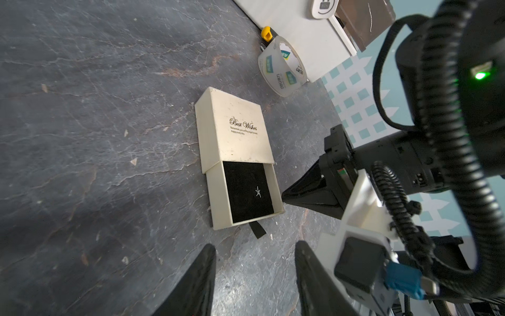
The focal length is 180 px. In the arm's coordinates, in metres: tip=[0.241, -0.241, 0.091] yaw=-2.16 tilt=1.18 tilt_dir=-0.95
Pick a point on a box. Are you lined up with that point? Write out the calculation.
Box: pixel (231, 128)
Going straight down, the gripper lands at: (191, 261)
Offset right in the image ≈ 0.006 m
Offset up in the image ≈ 0.112 m
Image right, in the arm's axes = (cos(yaw), sin(yaw)) = (cos(-2.16), sin(-2.16)) = (-0.556, -0.831)
Image up, in the arm's axes = (-sin(yaw), cos(yaw)) = (0.831, -0.556)
Move = offset right × image right + offset up × image up = 0.006 × (-0.556, -0.831) + 0.112 × (0.831, -0.556) = (0.090, -0.067) m
Goal = tip + move = (0.241, -0.241) + (0.090, -0.067) = (0.331, -0.308) m
Length of the move = √(0.090² + (-0.067)²) = 0.112 m
Lined up (within 0.02 m)? 0.112 ≥ 0.02, so no
